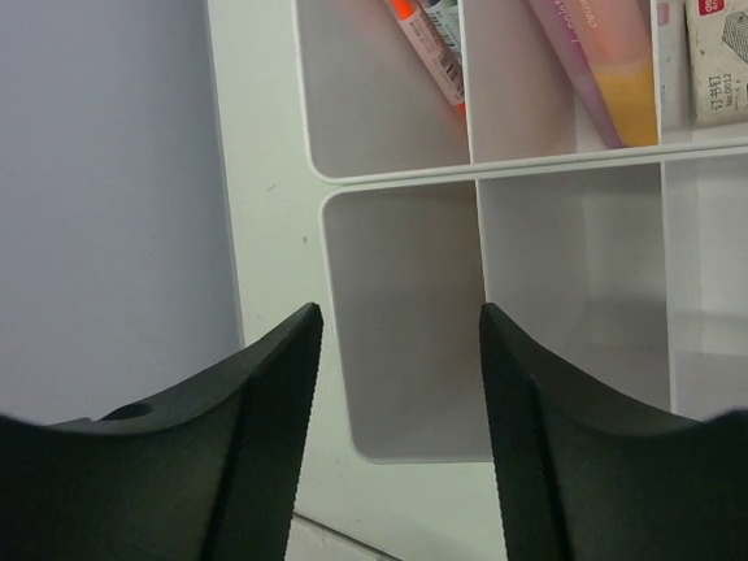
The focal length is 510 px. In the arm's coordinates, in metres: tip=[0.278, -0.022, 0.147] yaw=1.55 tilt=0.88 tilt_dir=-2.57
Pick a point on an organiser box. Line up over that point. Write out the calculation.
Organiser box: at (388, 177)
Where the gripper would land: (555, 269)
Offset right in the image ≈ -0.011 m
Offset up in the image ≈ 0.046 m
Image right, in the arm's axes = (cos(yaw), sin(yaw)) = (cos(1.55), sin(1.55)) = (0.021, 1.000)
Image up, in the arm's axes = (-sin(yaw), cos(yaw)) = (-1.000, 0.021)
Move = offset right × image right + offset up × image up = -0.011 × (0.021, 1.000) + 0.046 × (-1.000, 0.021) = (-0.046, -0.010) m
Goal = tip + move = (0.278, -0.022) + (-0.046, -0.010) = (0.232, -0.032) m
Length of the move = √((-0.046)² + (-0.010)²) = 0.047 m
Lined up to begin with (within 0.02 m)? 0.047 ≥ 0.02, so no
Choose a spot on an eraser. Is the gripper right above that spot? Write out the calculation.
Eraser: at (733, 47)
Where the gripper would land: (555, 269)
Offset right in the image ≈ 0.073 m
Offset up in the image ≈ 0.096 m
Image right, in the arm's axes = (cos(yaw), sin(yaw)) = (cos(1.55), sin(1.55)) = (0.021, 1.000)
Image up, in the arm's axes = (-sin(yaw), cos(yaw)) = (-1.000, 0.021)
Move = offset right × image right + offset up × image up = 0.073 × (0.021, 1.000) + 0.096 × (-1.000, 0.021) = (-0.094, 0.075) m
Goal = tip + move = (0.278, -0.022) + (-0.094, 0.075) = (0.184, 0.053) m
Length of the move = √((-0.094)² + 0.075²) = 0.120 m
Lined up (within 0.02 m)? 0.120 ≥ 0.02, so no
